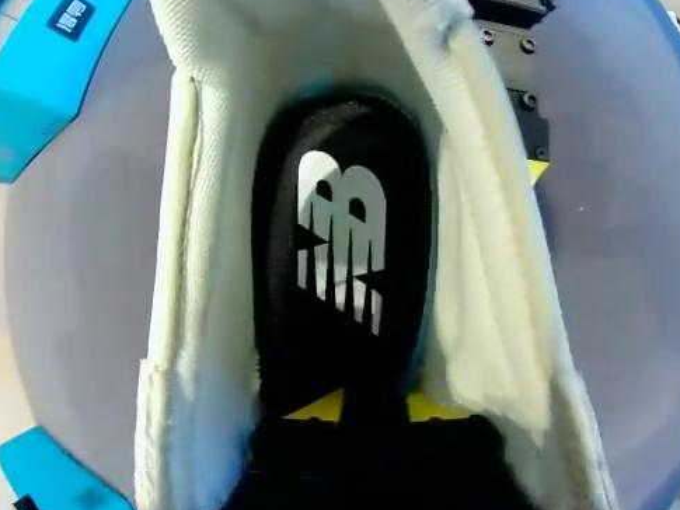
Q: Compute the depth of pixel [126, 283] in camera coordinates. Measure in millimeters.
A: Approximately 159 millimeters
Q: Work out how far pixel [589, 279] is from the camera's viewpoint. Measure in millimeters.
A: Approximately 108 millimeters
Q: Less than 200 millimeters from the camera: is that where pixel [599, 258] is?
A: Yes
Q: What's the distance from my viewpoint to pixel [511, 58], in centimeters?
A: Approximately 6.4 centimeters
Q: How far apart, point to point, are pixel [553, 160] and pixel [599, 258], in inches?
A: Approximately 2.2 inches
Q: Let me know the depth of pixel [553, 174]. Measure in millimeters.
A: Approximately 113 millimeters
